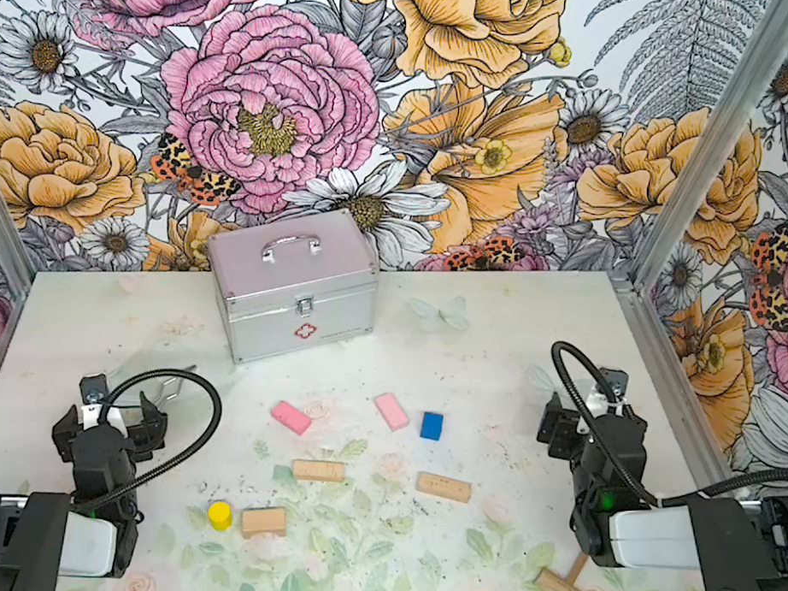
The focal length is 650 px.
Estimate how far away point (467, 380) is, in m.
1.098
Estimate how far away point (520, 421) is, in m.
1.058
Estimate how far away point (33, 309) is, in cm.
117.8
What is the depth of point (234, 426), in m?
1.024
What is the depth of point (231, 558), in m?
0.891
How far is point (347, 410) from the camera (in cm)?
104.5
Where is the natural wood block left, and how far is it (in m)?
(304, 469), 0.967 m
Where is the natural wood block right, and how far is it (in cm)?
(457, 489), 94.7 cm
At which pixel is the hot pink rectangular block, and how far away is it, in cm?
(286, 415), 103.1 cm
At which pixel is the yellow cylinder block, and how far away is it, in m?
(220, 516), 0.905 m
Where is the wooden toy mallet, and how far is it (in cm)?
(562, 590), 84.3 cm
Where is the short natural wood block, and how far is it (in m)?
(268, 521), 0.902 m
